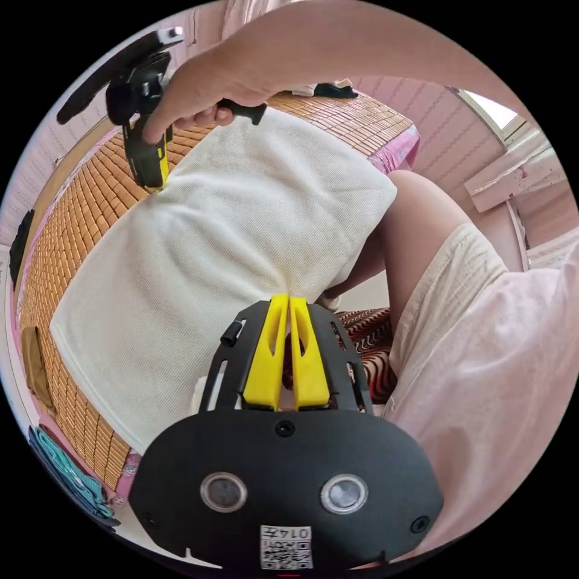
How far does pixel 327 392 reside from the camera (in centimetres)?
6.2

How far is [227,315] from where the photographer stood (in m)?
0.162

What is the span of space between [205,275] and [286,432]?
0.155 m

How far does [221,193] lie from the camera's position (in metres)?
0.171

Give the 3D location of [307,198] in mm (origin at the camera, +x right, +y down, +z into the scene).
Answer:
(21, -117, 185)

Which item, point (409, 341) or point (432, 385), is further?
point (409, 341)

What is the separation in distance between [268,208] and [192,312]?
13.9cm

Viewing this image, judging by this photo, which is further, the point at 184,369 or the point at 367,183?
the point at 367,183

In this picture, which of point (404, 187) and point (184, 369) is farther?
point (404, 187)

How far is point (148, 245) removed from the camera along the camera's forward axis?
0.480 ft

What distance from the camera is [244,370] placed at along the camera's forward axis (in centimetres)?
6.9

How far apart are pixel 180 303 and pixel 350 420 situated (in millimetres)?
171

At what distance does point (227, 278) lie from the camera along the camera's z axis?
0.540ft

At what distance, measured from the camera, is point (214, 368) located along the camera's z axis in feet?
0.225

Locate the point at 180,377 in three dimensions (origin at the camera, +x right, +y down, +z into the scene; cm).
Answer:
(-11.2, 8.3, 13.9)

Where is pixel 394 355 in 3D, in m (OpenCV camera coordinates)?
(0.153, 0.088, 0.213)

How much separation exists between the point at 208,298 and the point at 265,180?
0.519 ft

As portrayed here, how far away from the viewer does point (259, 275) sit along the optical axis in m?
0.172

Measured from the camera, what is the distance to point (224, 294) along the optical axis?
163mm

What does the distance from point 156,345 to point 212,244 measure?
0.123 meters

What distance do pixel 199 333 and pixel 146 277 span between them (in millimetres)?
87
